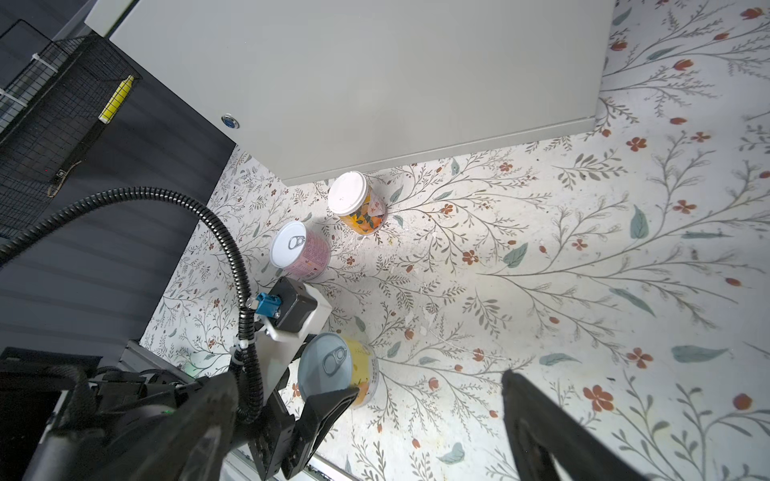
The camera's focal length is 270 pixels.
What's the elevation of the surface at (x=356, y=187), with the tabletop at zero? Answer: Its height is 7.3 cm.
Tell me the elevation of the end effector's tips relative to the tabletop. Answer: The tips are 23.1 cm up.
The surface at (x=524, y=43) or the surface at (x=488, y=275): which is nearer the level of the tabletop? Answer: It's the surface at (x=488, y=275).
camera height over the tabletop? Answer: It's 32.4 cm up.
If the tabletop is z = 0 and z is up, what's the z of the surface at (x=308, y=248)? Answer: Its height is 5.1 cm.
